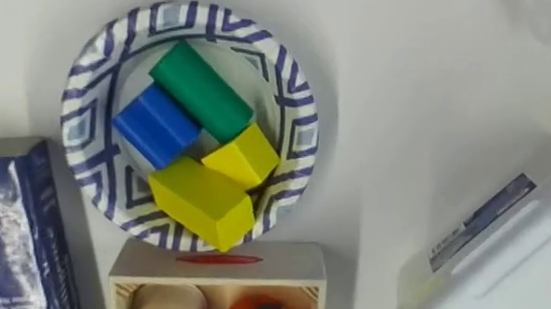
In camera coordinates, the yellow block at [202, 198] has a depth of 0.404 meters.
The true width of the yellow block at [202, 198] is 0.038 meters.
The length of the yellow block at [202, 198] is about 0.063 meters.
